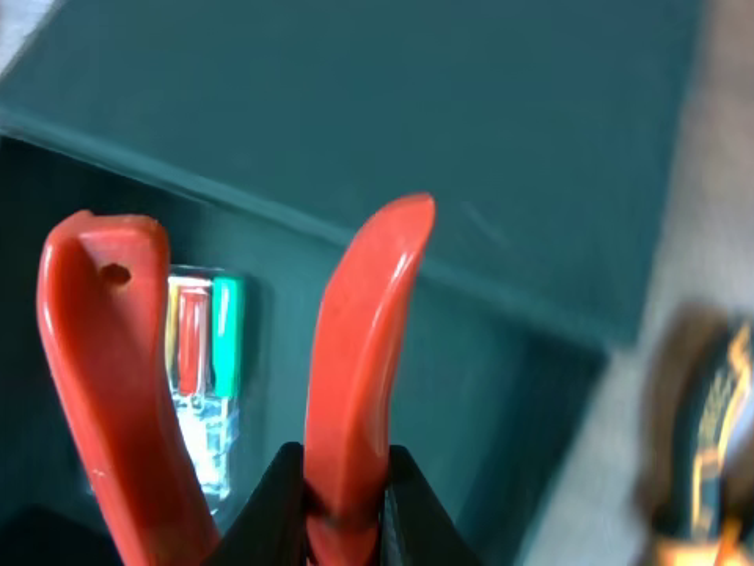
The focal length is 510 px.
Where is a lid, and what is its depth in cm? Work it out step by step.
Location: (296, 109)
Edges: (18, 58), (667, 175)
Size in the image = sqrt((667 - 18)^2 + (175 - 58)^2) = 659 px
Real size: about 19.6 cm
Depth = focal length * real size / size in the image = 510 * 19.6 / 659 = 15.2 cm
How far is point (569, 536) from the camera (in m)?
0.218
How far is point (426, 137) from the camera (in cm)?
15.0
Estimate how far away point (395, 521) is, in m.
0.065
